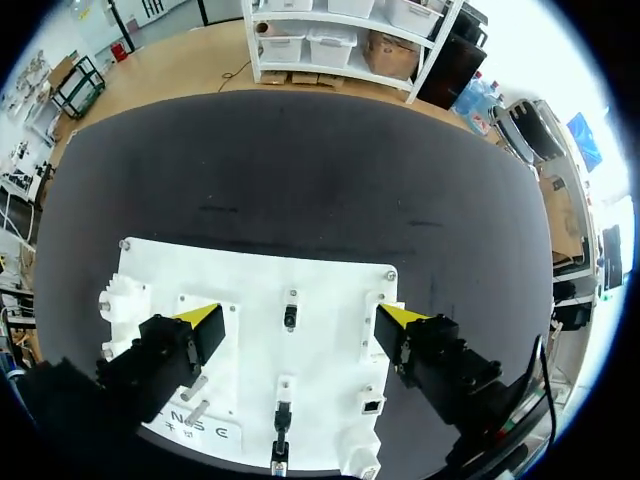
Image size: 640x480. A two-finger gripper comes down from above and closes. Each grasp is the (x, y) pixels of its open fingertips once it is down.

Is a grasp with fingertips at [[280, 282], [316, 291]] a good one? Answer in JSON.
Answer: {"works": false, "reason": "misses"}

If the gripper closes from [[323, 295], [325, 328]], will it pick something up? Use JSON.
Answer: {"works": false, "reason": "misses"}

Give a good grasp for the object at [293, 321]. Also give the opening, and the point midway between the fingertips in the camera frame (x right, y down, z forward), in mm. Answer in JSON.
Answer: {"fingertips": [[271, 312], [310, 314]], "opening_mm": 32, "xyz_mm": [-14, 65, 164]}

